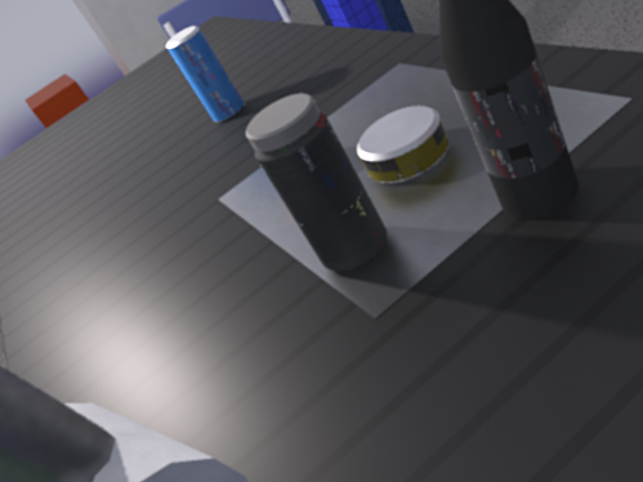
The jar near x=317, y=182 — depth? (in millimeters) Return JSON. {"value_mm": 499}
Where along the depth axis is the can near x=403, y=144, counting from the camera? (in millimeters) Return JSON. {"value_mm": 600}
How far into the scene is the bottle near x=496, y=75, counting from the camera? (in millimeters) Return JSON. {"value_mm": 430}
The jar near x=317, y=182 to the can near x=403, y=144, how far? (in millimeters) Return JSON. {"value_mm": 135}
